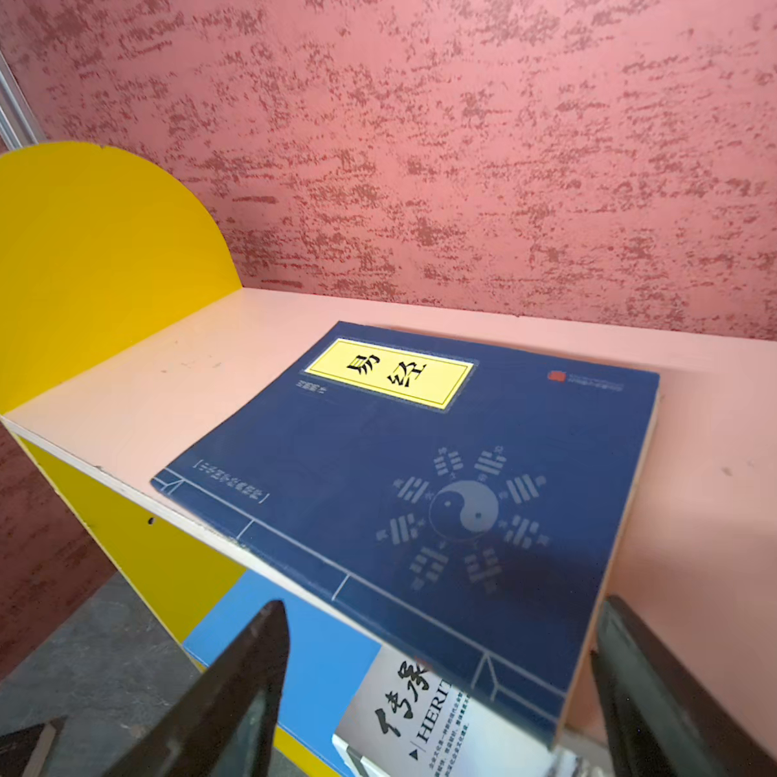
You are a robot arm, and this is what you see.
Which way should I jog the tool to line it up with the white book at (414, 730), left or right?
left
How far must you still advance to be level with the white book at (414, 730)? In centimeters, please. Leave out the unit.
9.6
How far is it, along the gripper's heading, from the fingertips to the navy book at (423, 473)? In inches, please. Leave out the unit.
2.8
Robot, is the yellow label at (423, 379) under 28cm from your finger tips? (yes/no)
Yes.
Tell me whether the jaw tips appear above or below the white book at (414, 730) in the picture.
Above.
